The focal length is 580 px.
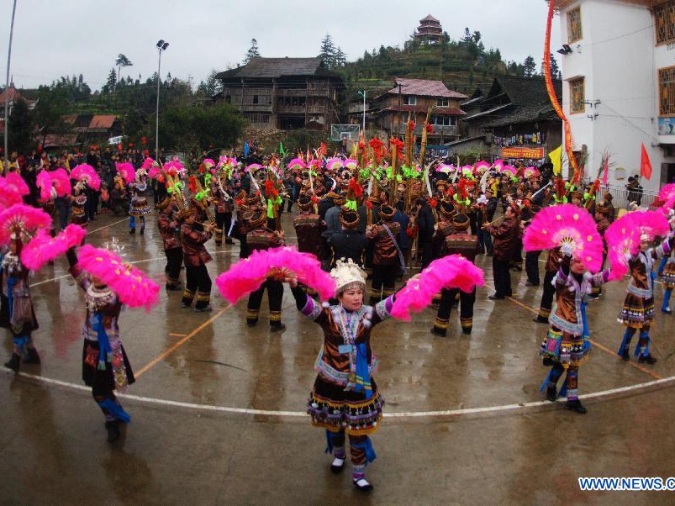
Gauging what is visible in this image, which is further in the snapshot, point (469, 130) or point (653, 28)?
point (469, 130)

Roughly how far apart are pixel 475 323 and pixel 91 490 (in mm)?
6066

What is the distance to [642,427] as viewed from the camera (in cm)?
569

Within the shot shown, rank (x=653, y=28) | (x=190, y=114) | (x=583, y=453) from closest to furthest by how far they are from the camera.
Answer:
(x=583, y=453) → (x=653, y=28) → (x=190, y=114)

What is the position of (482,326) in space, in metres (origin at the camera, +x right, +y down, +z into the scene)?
(2.20, 1.12, 8.80)

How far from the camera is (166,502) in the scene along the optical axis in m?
4.39

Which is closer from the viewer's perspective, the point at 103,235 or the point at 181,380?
the point at 181,380

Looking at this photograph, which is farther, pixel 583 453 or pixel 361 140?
pixel 361 140

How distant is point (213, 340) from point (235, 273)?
4.14 metres

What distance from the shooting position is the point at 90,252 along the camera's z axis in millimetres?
4967

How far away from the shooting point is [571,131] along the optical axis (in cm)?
2631

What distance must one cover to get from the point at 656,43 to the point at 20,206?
26.1 meters

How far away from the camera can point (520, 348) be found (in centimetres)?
789

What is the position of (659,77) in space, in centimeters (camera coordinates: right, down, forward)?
(1347, -733, 2427)

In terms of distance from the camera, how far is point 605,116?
24.5 meters

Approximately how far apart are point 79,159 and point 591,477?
70.2 feet

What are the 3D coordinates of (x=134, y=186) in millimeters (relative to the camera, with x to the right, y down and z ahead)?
(-5303, -1742, 15004)

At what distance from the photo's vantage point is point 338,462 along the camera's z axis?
15.9ft

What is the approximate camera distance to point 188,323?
28.4 ft

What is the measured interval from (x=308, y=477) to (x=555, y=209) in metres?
3.55

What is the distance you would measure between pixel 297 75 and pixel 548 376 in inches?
1855

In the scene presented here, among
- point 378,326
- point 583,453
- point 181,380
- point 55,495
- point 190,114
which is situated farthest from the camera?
point 190,114

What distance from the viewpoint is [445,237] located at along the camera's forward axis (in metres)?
8.98
